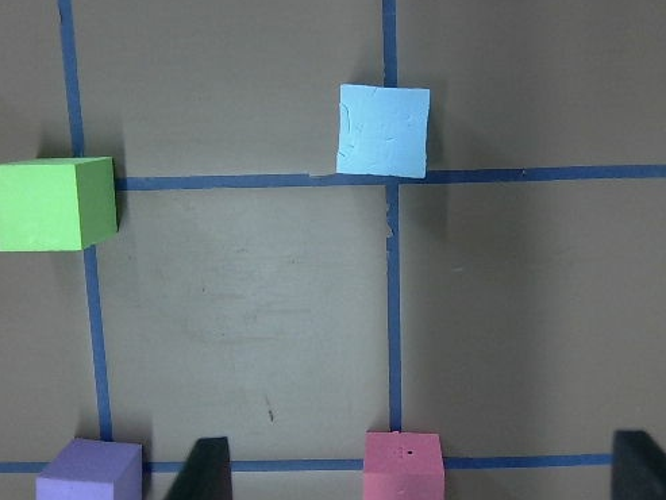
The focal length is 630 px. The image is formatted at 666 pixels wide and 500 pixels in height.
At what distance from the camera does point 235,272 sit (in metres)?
0.51

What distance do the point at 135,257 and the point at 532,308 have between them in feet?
1.04

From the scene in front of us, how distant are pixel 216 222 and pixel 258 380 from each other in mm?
134

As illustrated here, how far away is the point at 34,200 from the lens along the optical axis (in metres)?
0.44

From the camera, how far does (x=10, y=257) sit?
515mm

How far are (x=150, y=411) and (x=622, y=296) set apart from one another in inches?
15.53

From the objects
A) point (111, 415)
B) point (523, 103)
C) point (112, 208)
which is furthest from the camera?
point (111, 415)

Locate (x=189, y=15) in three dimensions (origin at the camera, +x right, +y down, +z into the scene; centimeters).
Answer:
(-10.7, -17.5, 46.7)

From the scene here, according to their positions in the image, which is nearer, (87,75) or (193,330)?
(87,75)

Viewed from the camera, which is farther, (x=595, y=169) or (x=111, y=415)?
(x=111, y=415)

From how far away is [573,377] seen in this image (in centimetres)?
50.3

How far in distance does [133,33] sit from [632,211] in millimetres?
404

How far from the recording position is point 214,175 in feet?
1.61

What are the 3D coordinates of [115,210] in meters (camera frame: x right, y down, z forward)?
(-0.169, -0.031, 0.497)

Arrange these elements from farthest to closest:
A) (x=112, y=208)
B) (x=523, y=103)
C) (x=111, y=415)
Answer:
(x=111, y=415) → (x=112, y=208) → (x=523, y=103)

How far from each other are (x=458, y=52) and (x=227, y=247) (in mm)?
233

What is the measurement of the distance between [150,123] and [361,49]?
17.1 centimetres

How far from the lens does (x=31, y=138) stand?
493mm

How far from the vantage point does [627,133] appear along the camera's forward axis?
0.46 metres

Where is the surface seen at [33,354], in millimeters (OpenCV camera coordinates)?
(-245, 85, 531)

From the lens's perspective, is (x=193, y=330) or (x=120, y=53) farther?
(x=193, y=330)

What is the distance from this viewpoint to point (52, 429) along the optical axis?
1.785 feet

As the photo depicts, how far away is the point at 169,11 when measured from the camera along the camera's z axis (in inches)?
18.38
